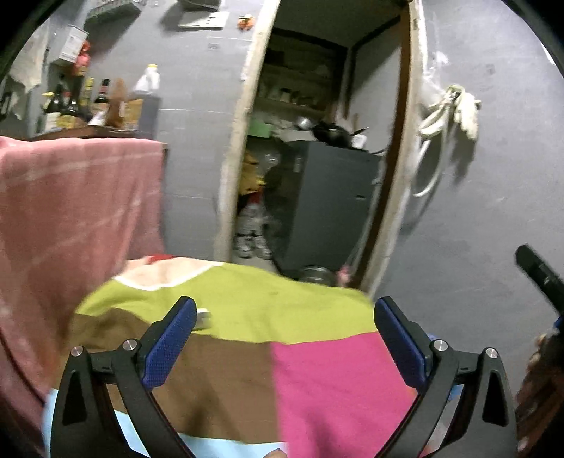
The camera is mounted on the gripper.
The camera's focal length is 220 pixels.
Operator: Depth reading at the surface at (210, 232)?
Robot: 746 millimetres
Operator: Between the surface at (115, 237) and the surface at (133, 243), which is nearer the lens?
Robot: the surface at (115, 237)
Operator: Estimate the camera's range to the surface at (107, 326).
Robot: 189 millimetres
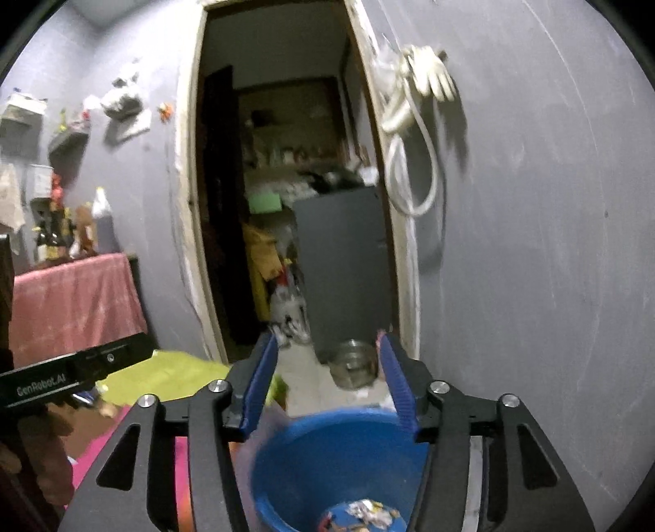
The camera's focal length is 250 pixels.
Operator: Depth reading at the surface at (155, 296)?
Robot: 750 millimetres
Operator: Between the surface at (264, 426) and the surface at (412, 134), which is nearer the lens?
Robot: the surface at (264, 426)
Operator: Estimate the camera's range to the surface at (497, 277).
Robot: 503 millimetres
